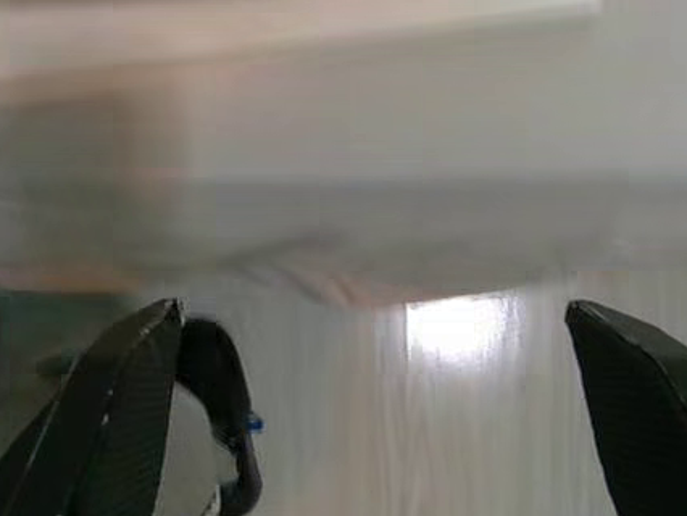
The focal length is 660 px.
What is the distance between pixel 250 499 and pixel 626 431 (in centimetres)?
58.2

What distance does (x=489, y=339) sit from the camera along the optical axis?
66.3cm

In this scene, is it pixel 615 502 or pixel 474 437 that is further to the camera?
pixel 474 437

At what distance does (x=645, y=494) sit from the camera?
8.8cm

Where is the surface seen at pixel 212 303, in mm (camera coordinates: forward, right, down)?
(618, -125, 43)

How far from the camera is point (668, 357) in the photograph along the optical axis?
0.09 metres

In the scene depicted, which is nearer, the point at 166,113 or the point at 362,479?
the point at 166,113

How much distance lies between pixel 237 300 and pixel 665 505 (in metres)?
0.56

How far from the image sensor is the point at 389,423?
0.65 m

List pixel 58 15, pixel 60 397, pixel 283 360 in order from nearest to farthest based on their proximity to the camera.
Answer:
pixel 60 397 → pixel 58 15 → pixel 283 360

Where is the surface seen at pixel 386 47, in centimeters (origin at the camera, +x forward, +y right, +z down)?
(18.7, 1.2, -6.1)

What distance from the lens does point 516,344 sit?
0.66 m

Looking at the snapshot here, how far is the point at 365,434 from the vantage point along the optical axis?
636mm

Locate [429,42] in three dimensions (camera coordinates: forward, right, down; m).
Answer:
(0.188, 0.025, -0.062)

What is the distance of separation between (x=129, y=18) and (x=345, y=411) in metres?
0.52

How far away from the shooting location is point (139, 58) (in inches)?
7.16

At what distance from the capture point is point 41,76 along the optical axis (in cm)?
17.8

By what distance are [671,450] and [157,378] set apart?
7.0 centimetres

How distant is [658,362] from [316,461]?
57.8 centimetres

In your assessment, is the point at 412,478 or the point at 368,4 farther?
the point at 412,478

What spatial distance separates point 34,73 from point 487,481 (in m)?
0.60

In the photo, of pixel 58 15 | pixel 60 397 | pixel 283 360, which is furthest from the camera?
pixel 283 360

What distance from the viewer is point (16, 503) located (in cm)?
6.6
